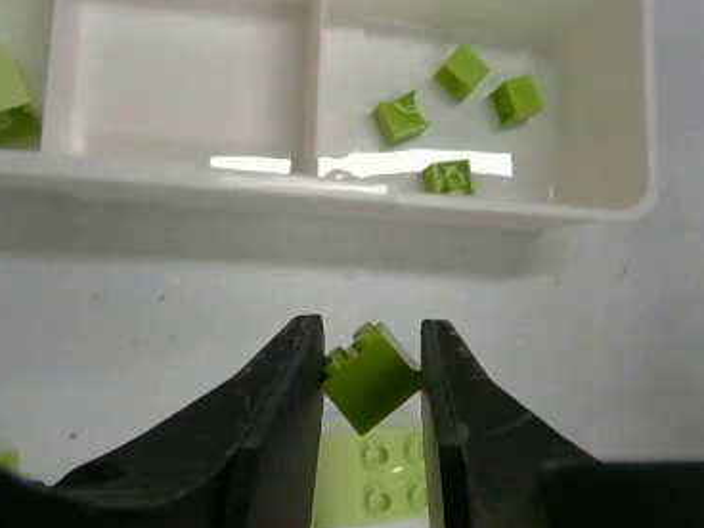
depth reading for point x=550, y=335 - 30.6 centimeters
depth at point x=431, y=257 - 30.1 centimeters
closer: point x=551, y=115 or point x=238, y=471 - Point x=238, y=471
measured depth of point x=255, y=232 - 28.9 centimeters
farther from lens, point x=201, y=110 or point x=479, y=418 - Point x=201, y=110
